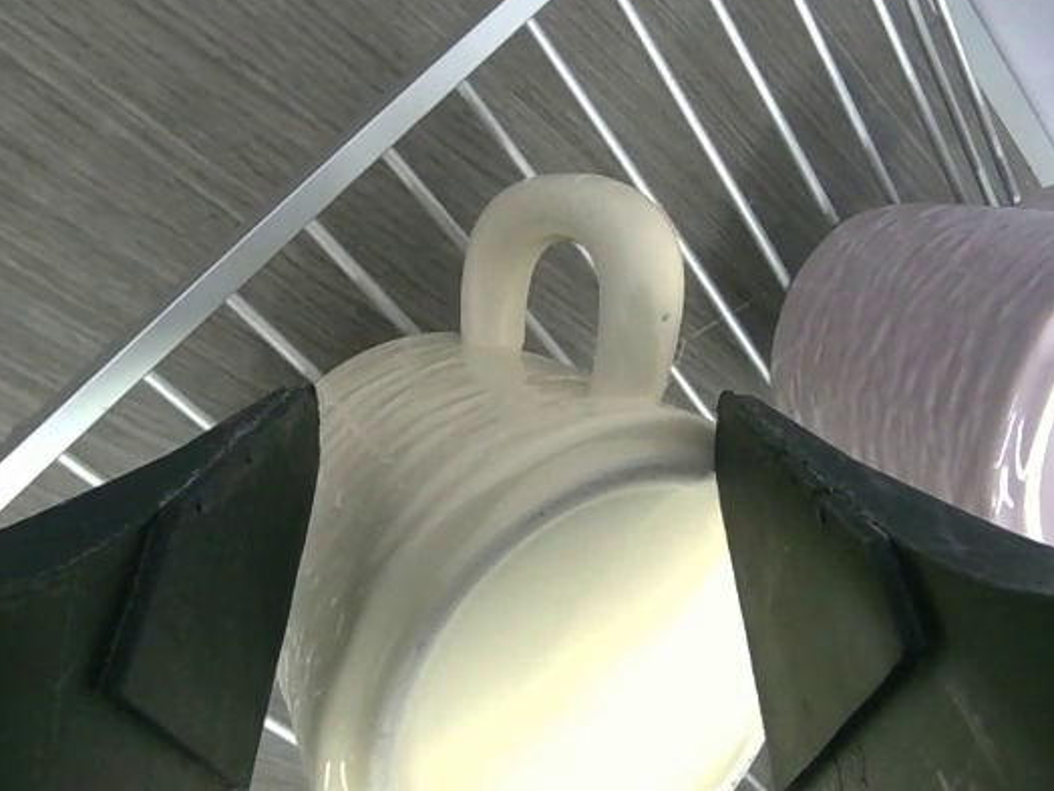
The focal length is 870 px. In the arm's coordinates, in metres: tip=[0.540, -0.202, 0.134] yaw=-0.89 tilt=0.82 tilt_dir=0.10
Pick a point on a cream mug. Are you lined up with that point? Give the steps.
Cream mug: at (517, 635)
Where the gripper would land if it went straight down: (512, 417)
Gap right in the picture ≈ -0.009 m
Gap up in the picture ≈ -0.029 m
Picture right, in the arm's axes = (cos(yaw), sin(yaw)) = (cos(-0.89), sin(-0.89)) = (0.629, -0.777)
Picture up, in the arm's axes = (-sin(yaw), cos(yaw)) = (0.777, 0.629)
Move = gap right · picture right + gap up · picture up = -0.009 · (0.629, -0.777) + (-0.029) · (0.777, 0.629) = (-0.028, -0.011) m
New position = tip + move = (0.540, -0.202) + (-0.028, -0.011) = (0.512, -0.213) m
Length of the move = √((-0.028)² + (-0.011)²) = 0.030 m
Lined up (within 0.02 m)? 0.030 ≥ 0.02, so no
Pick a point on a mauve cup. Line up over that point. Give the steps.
Mauve cup: at (1008, 359)
Where the gripper would land if it went straight down: (512, 417)
Gap right in the picture ≈ 0.121 m
Gap up in the picture ≈ -0.003 m
Picture right, in the arm's axes = (cos(yaw), sin(yaw)) = (cos(-0.89), sin(-0.89)) = (0.629, -0.777)
Picture up, in the arm's axes = (-sin(yaw), cos(yaw)) = (0.777, 0.629)
Move = gap right · picture right + gap up · picture up = 0.121 · (0.629, -0.777) + (-0.003) · (0.777, 0.629) = (0.074, -0.096) m
New position = tip + move = (0.540, -0.202) + (0.074, -0.096) = (0.614, -0.298) m
Length of the move = √(0.074² + (-0.096)²) = 0.121 m
Lined up to begin with (within 0.02 m)? 0.121 ≥ 0.02, so no
